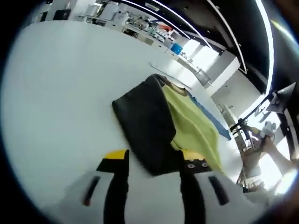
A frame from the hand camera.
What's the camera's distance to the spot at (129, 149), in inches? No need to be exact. Depth: 5 in.
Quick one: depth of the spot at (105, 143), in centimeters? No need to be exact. That's 11 cm.
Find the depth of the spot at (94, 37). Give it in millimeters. 324 mm.
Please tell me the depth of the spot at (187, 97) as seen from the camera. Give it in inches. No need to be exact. The depth is 16 in.
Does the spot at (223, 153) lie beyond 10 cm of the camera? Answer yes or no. Yes.
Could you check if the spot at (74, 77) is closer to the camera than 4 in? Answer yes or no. No.
